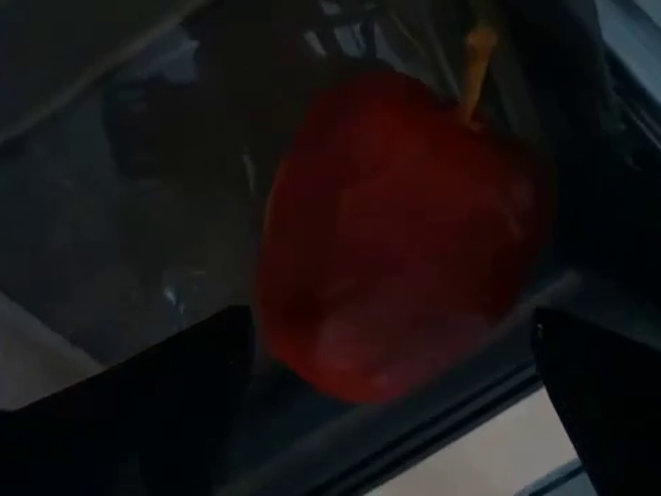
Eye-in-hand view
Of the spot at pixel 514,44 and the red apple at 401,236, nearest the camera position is the red apple at 401,236.
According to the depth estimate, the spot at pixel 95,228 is 0.152 meters from the camera.
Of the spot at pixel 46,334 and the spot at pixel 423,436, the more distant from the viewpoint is the spot at pixel 423,436.
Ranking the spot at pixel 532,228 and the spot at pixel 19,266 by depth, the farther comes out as the spot at pixel 19,266.
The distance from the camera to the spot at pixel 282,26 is 0.134 meters.
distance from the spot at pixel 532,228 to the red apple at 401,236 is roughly 0.031 meters
